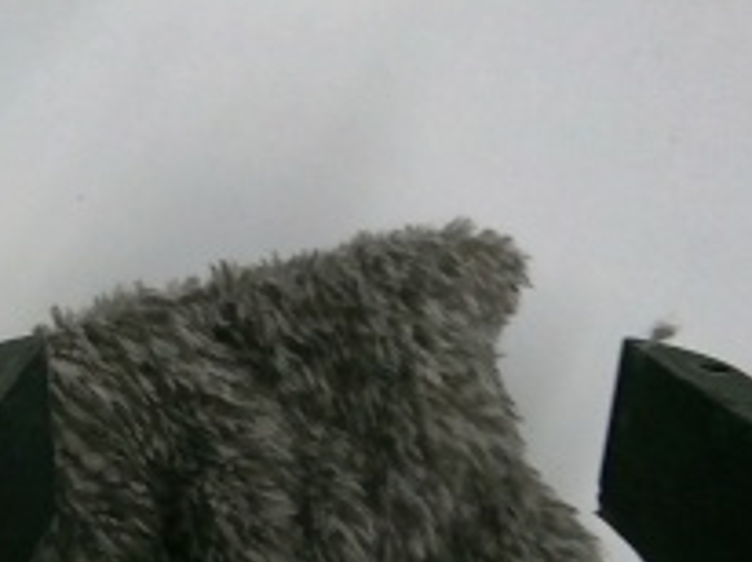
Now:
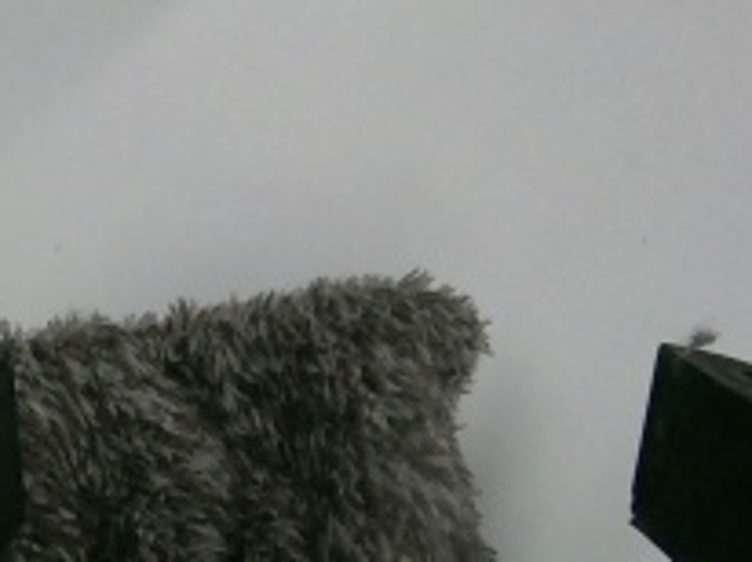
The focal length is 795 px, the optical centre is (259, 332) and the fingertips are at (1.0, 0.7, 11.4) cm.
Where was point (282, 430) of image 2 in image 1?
[335, 385]
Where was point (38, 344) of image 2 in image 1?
[91, 327]
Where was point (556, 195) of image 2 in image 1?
[582, 96]
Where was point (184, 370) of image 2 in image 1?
[234, 334]
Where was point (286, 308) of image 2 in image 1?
[331, 267]
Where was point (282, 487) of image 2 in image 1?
[339, 440]
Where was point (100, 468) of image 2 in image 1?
[165, 442]
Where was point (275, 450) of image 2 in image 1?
[329, 405]
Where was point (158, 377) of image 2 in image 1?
[210, 345]
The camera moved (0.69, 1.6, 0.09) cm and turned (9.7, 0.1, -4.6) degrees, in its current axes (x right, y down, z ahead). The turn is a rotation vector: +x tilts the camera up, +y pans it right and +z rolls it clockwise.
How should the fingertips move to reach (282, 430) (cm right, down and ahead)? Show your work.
Match in image 1: (335, 385)
Lens distortion: small
Corrected for the turn = (335, 385) rotated by (-9.7, -0.1, 4.6) degrees = (325, 529)
Shift in y = 529 - 430 = 99 px
Pixels from centre = 529 - 332 = 197 px
Depth = (focal length * move down - pixels from centre * move ahead) / shift = (795 * 1.6 - 197 * 0.09) / 99 = (1272 - 17.73) / 99 = 1254.27 / 99 = 12.7 cm
Right of the camera = (x - centre x) * depth / focal length = (282 - 259) * 12.7 / 795 = 0.4 cm
Down from the camera = (y - centre y) * depth / focal length = (430 - 332) * 12.7 / 795 = 1.6 cm
Offset = (right, down, depth) - fingertips = (0.4, 1.6, 12.7) - (1.0, 0.7, 11.4) = (-0.6, 0.9, 1.3) cm
Between the fingers? maybe
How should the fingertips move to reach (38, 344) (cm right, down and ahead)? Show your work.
Match in image 1: (91, 327)
Lens distortion: small
Corrected for the turn = (91, 327) rotated by (-9.7, -0.1, 4.6) degrees = (83, 449)
Shift in y = 449 - 344 = 105 px
Pixels from centre = 449 - 332 = 117 px
Depth = (focal length * move down - pixels from centre * move ahead) / shift = (795 * 1.6 - 117 * 0.09) / 105 = (1272 - 10.53) / 105 = 1261.47 / 105 = 12.0 cm
Right of the camera = (x - centre x) * depth / focal length = (38 - 259) * 12.0 / 795 = -3.3 cm
Down from the camera = (y - centre y) * depth / focal length = (344 - 332) * 12.0 / 795 = 0.2 cm
Offset = (right, down, depth) - fingertips = (-3.3, 0.2, 12.0) - (1.0, 0.7, 11.4) = (-4.3, -0.5, 0.6) cm
Between the fingers? maybe
